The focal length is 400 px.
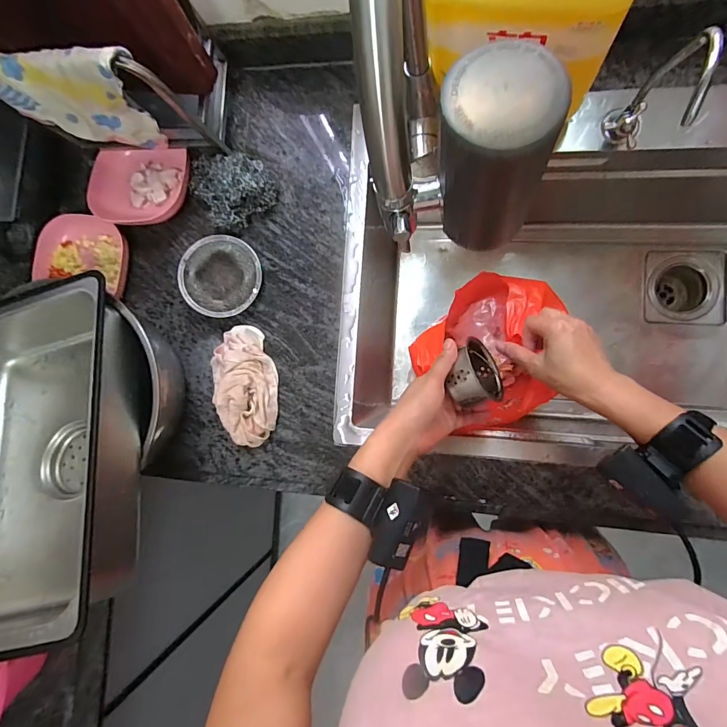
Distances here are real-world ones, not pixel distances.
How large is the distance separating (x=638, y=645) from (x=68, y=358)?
654 mm

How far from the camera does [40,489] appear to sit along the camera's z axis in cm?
49.7

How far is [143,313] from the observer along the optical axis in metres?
0.59

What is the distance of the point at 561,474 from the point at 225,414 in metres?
0.42

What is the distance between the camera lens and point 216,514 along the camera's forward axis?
102.0cm

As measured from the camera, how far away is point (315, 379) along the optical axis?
533 millimetres

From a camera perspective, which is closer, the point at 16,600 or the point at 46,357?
the point at 16,600

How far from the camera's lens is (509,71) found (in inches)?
7.01

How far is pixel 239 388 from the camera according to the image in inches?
20.49

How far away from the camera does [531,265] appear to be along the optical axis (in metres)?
0.68

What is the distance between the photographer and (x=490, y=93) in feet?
0.58

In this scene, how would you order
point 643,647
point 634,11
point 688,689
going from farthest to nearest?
point 634,11, point 643,647, point 688,689

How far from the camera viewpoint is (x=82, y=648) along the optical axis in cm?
61.2

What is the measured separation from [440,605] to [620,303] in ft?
1.97

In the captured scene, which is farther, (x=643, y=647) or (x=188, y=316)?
(x=188, y=316)

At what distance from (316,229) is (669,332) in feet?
1.94

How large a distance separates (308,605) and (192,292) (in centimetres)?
40.3

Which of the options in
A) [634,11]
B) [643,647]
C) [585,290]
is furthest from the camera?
[585,290]

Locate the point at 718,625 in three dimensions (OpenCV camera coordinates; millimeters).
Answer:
(186, 137, 199)

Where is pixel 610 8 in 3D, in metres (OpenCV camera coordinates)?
(0.205, -0.294, 0.309)

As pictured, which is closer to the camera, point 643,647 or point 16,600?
point 643,647

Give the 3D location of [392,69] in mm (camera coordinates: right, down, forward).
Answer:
(14, -140, 185)

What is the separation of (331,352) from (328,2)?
16.90 inches
